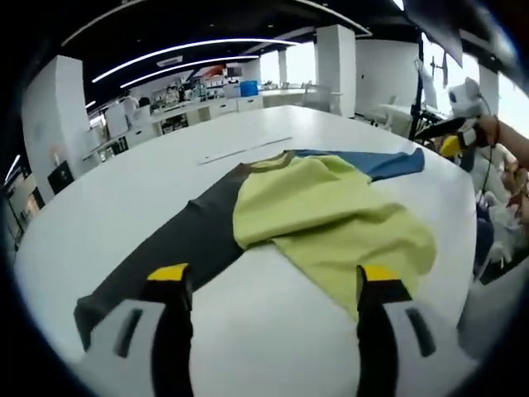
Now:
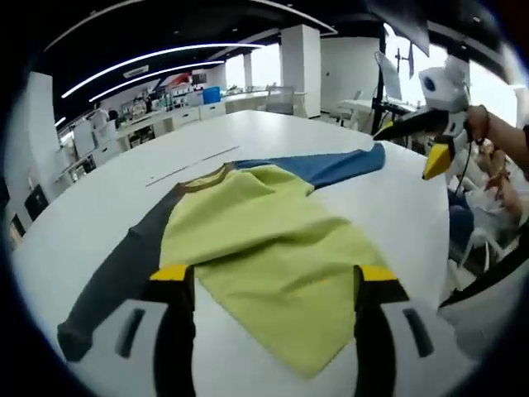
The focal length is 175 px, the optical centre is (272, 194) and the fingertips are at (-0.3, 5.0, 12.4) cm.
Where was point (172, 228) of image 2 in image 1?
[244, 203]
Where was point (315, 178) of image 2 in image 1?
[371, 171]
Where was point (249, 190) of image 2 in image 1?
[319, 175]
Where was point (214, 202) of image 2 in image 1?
[286, 182]
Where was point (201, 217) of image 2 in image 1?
[273, 195]
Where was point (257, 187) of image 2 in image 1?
[326, 173]
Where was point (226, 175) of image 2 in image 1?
[292, 161]
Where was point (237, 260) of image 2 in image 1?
[317, 233]
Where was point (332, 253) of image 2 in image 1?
[397, 232]
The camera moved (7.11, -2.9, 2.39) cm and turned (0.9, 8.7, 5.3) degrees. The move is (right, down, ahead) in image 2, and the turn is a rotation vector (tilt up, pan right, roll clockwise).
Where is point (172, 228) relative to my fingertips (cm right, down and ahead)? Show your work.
In image 1: (244, 203)
Lens distortion: too large to triangulate
Estimated depth: about 23.1 cm
Right of the camera: about -15.2 cm
Down from the camera: about 5.1 cm
Offset = (right, down, depth) - fingertips = (-15.2, 5.1, 23.1) - (-0.3, 5.0, 12.4) = (-14.9, 0.1, 10.7) cm
Between the fingers? no
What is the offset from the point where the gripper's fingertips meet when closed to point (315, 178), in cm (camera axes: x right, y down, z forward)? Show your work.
In image 1: (371, 171)
Lens distortion: too large to triangulate
Estimated depth: about 33.6 cm
Right of the camera: about 8.5 cm
Down from the camera: about -3.3 cm
Offset = (right, down, depth) - fingertips = (8.5, -3.3, 33.6) - (-0.3, 5.0, 12.4) = (8.8, -8.3, 21.2) cm
Between the fingers? no
